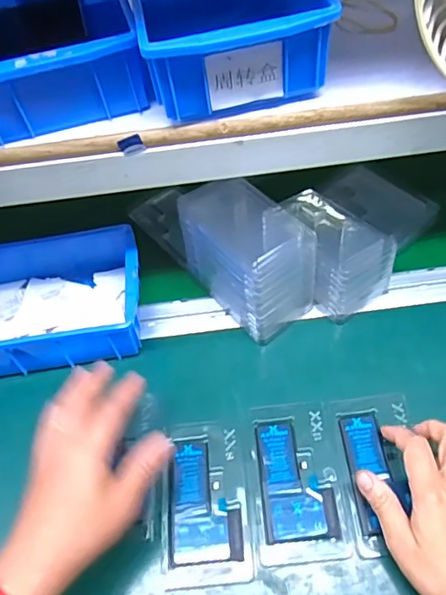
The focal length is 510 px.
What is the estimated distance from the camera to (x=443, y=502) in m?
0.380

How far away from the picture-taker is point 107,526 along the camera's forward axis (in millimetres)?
370

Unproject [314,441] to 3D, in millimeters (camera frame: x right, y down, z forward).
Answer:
(82, 128, 463)

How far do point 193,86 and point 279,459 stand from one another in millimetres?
316

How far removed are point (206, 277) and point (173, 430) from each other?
164 millimetres

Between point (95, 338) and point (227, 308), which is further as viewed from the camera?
point (227, 308)

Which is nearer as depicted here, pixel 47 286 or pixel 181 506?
pixel 181 506

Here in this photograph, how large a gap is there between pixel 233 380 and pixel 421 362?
185mm

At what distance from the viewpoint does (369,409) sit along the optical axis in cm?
47.3

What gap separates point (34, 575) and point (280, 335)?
0.295m

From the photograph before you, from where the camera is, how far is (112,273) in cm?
58.5

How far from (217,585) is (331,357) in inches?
8.68

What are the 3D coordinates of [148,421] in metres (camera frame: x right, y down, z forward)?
(-0.068, 0.113, 0.479)

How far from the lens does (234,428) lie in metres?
0.473

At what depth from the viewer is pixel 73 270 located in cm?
59.6

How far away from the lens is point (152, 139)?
38.1cm

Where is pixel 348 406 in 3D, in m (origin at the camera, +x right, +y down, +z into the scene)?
(0.116, 0.100, 0.477)

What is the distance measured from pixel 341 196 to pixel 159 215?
0.222m

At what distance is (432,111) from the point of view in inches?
14.98

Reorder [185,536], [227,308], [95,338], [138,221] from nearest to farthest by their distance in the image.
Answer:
[185,536] → [95,338] → [227,308] → [138,221]

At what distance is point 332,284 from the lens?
19.30 inches

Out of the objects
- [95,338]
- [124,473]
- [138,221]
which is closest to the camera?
[124,473]

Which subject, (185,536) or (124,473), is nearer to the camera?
(124,473)
